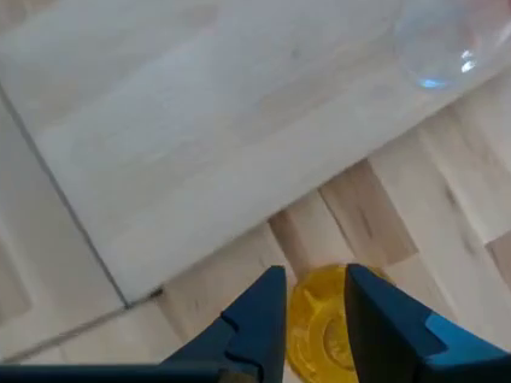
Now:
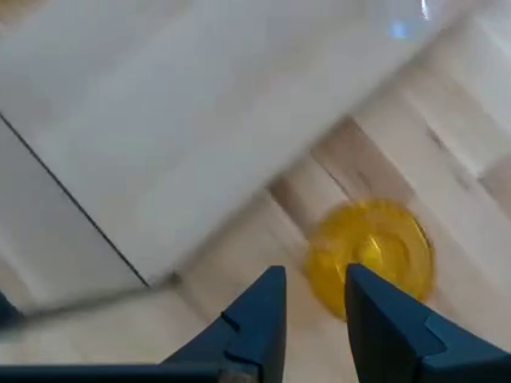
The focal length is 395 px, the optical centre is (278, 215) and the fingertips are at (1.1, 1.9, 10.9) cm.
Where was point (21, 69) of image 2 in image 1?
[33, 59]
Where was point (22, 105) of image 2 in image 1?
[29, 97]
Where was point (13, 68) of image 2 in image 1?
[26, 57]
